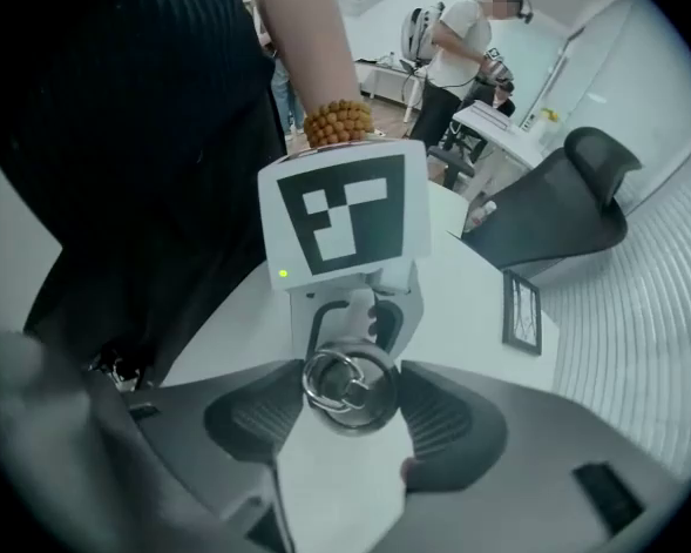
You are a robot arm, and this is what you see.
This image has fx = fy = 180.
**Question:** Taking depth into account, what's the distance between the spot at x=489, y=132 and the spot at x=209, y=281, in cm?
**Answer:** approx. 114.0 centimetres

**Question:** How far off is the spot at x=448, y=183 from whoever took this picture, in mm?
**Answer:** approx. 730 millimetres

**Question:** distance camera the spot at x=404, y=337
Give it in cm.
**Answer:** approx. 16.6 centimetres

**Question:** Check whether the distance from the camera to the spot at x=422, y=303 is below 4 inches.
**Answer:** no

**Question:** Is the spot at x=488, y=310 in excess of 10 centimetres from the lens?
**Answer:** yes

